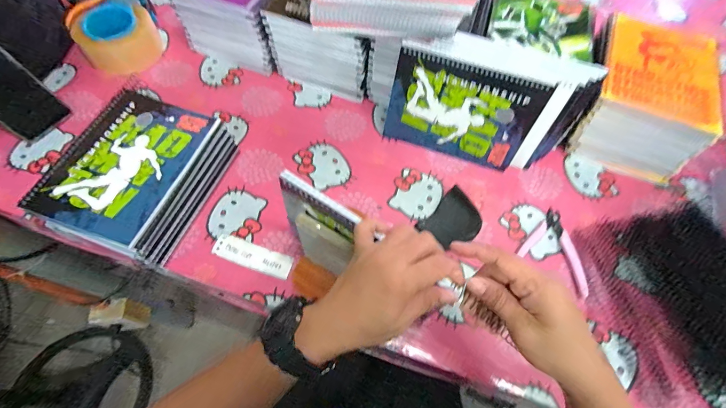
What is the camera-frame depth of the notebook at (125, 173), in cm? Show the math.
Opposite edges: (19, 206), (231, 147)
True span across the line of sight ≈ 27.6 cm
Span in pixels = sqrt((231 - 19)^2 + (206 - 147)^2) = 220 px
Focal length ≈ 340 px
Depth = focal length * true span / span in pixels = 340 * 27.6 / 220 = 42.7 cm
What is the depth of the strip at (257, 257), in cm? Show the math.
Opposite edges: (214, 242), (291, 270)
True span across the line of sight ≈ 10.7 cm
Span in pixels = sqrt((291 - 214)^2 + (270 - 242)^2) = 82 px
Depth = focal length * true span / span in pixels = 340 * 10.7 / 82 = 44.4 cm
